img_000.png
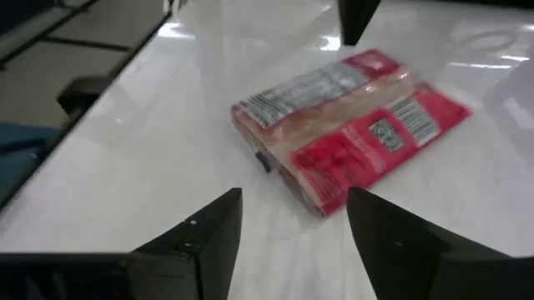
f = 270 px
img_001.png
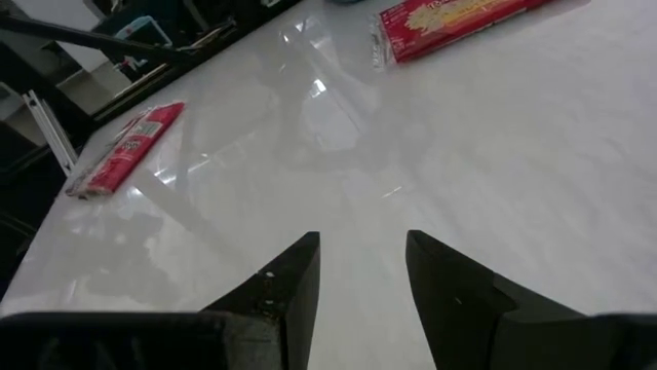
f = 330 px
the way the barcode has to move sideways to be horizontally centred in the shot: right.
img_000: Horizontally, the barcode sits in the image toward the right.
